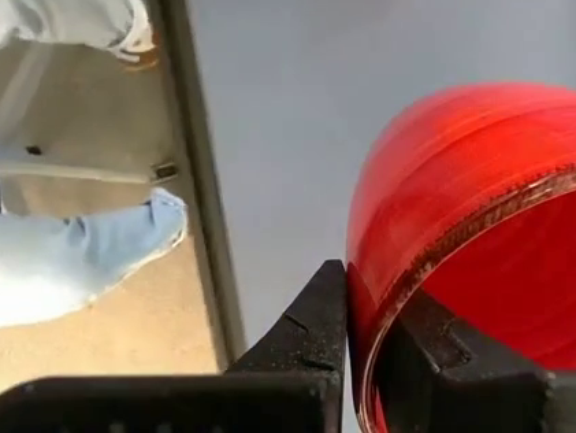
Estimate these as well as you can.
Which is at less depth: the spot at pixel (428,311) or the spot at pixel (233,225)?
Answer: The spot at pixel (428,311).
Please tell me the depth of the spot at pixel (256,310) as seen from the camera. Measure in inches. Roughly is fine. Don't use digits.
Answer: Ten inches.
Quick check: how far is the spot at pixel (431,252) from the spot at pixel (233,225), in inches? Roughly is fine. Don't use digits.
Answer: Seven inches.
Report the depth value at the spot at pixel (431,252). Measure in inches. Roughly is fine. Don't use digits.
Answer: Three inches.
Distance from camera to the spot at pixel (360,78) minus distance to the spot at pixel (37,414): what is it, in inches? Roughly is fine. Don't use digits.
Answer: Seven inches.
